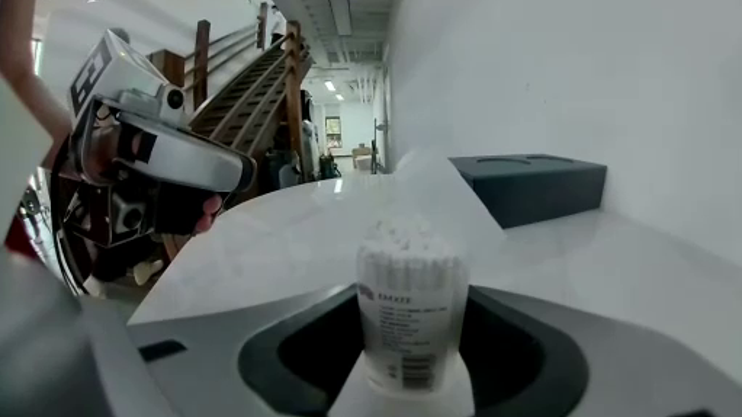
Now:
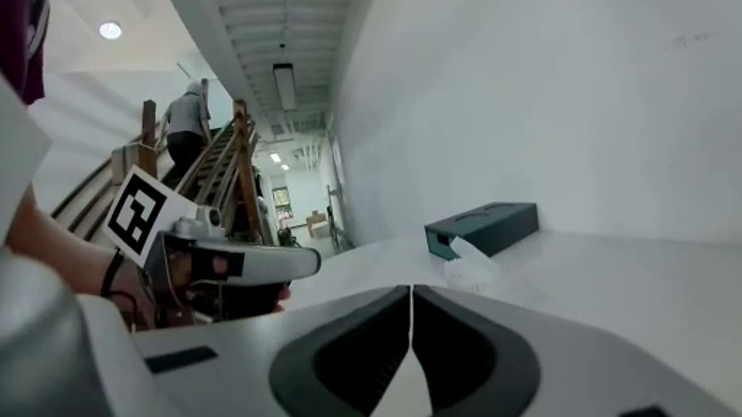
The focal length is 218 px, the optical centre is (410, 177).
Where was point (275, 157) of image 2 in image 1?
[329, 85]
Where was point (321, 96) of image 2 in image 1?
[379, 24]
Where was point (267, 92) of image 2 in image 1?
[323, 15]
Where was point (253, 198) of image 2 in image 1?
[297, 120]
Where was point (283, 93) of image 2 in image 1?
[338, 16]
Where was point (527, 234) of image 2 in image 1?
[581, 210]
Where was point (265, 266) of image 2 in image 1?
moved
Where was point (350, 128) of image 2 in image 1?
[401, 57]
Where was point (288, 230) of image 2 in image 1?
[331, 157]
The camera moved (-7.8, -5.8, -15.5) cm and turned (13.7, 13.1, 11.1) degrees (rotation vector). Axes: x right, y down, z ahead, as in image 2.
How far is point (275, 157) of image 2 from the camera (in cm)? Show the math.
Match in image 1: (329, 85)
Lens distortion: too large to triangulate
Depth by eye ≈ 335.1 cm
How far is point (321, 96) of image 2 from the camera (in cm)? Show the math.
Match in image 1: (379, 24)
Lens distortion: too large to triangulate
Depth by eye ≈ 319.7 cm
